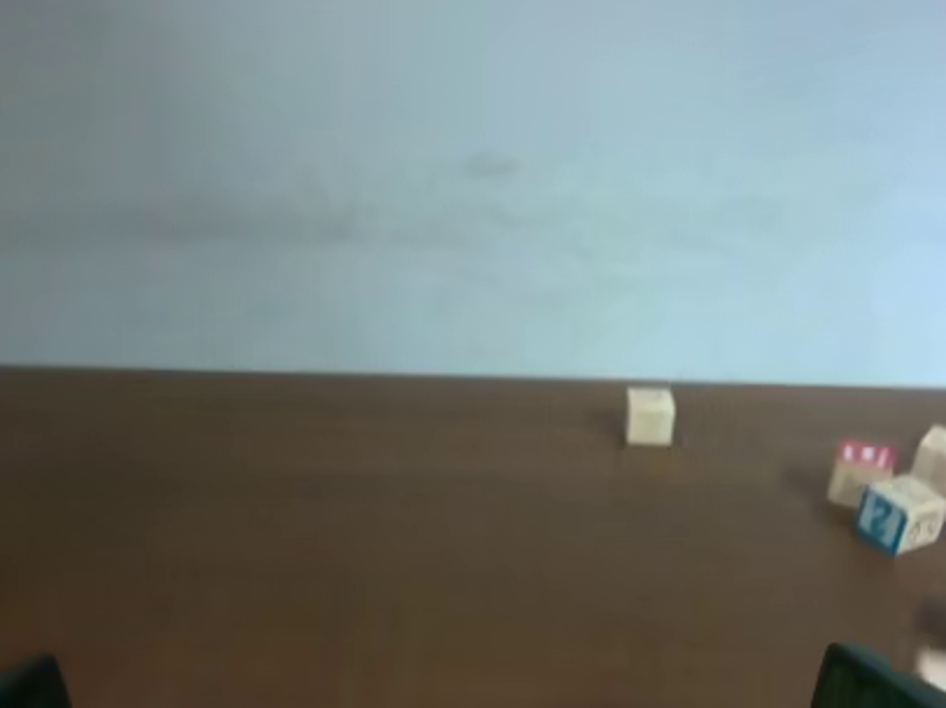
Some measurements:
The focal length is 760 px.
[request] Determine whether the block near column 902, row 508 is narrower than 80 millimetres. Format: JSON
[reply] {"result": true}
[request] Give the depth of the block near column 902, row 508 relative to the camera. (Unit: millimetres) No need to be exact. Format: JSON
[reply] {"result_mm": 412}
